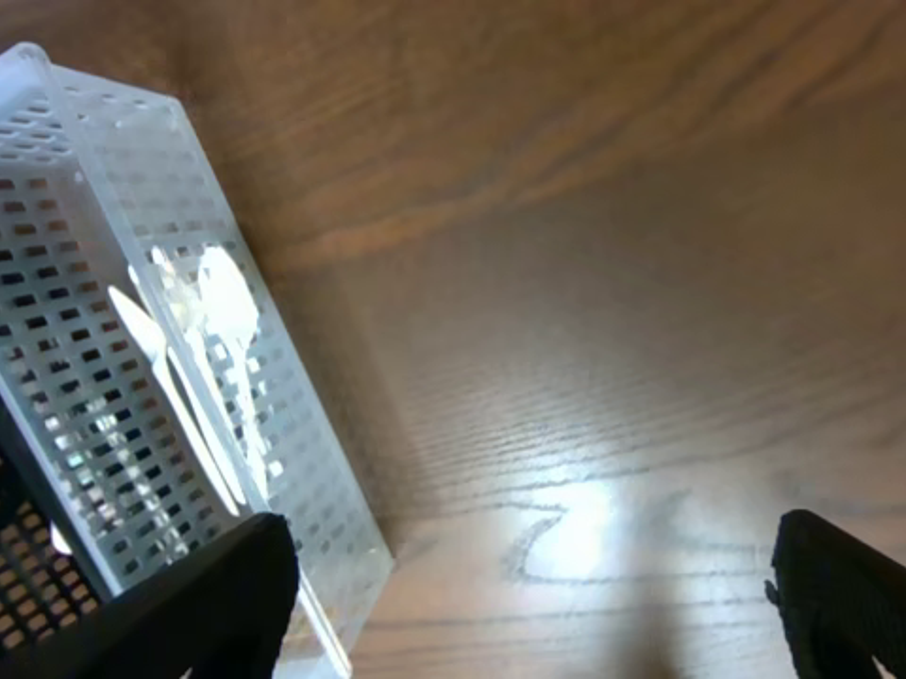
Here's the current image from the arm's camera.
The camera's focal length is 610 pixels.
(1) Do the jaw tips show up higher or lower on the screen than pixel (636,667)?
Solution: higher
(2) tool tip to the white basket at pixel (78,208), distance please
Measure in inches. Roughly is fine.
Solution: 16
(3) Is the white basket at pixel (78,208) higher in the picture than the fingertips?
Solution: yes
